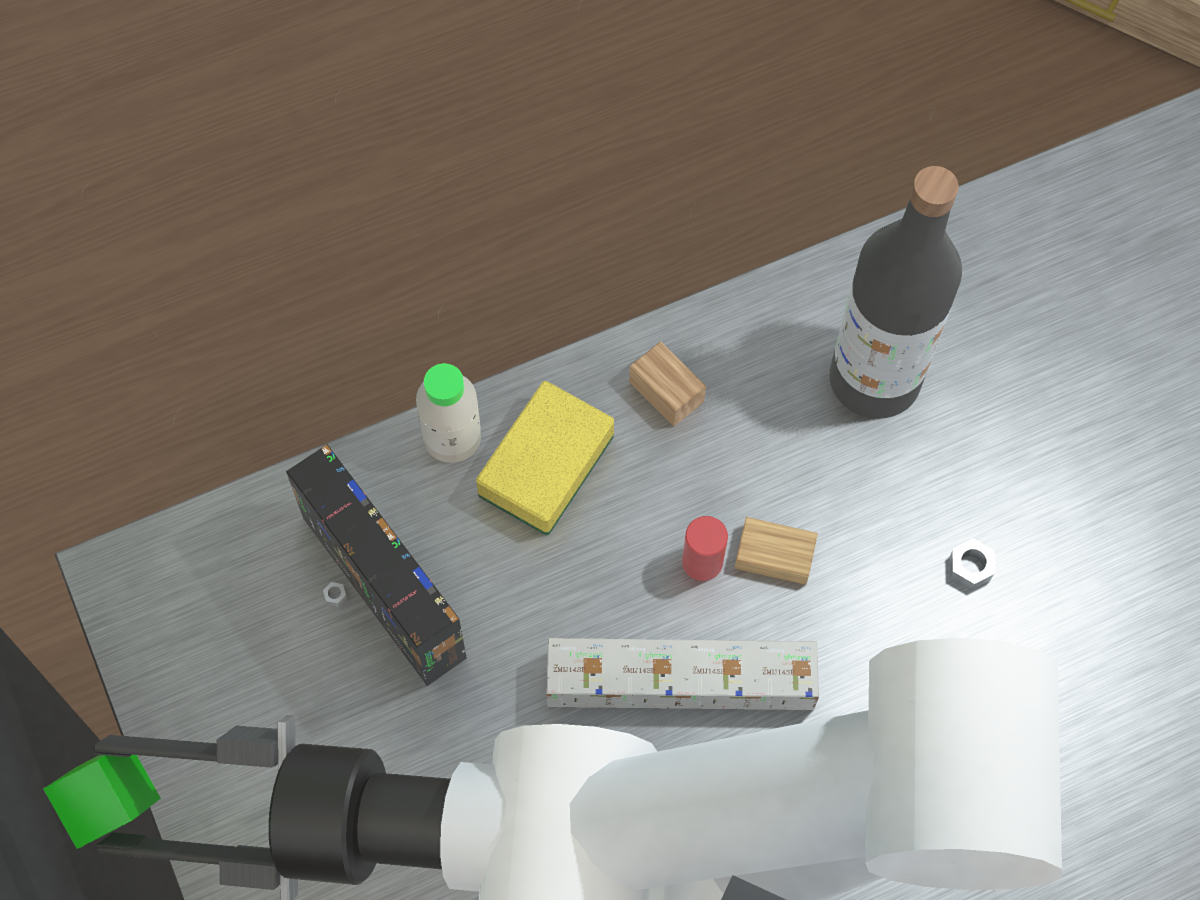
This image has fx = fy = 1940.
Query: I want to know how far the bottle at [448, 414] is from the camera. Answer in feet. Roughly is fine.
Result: 5 ft.
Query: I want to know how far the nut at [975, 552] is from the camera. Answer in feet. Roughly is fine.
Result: 5 ft.
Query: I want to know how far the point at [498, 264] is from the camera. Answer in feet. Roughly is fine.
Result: 8 ft.
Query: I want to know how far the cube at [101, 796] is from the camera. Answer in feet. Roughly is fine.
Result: 4 ft.
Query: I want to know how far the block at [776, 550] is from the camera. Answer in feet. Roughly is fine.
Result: 5 ft.
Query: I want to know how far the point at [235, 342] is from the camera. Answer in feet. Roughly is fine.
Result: 8 ft.
